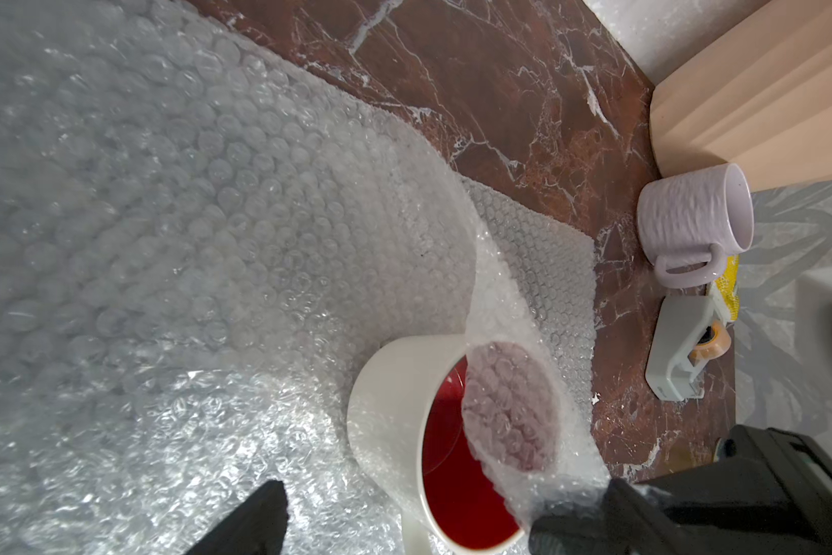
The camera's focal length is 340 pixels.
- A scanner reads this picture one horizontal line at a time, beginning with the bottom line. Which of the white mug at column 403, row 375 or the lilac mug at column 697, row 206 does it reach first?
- The white mug.
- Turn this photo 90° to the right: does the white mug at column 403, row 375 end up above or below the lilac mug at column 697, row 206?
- Above.
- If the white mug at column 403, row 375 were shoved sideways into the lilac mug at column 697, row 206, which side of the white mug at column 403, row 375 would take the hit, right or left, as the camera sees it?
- Right.
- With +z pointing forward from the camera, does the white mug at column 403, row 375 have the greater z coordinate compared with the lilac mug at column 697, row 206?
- No.
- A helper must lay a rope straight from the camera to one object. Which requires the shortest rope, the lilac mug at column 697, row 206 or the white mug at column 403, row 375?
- The white mug.
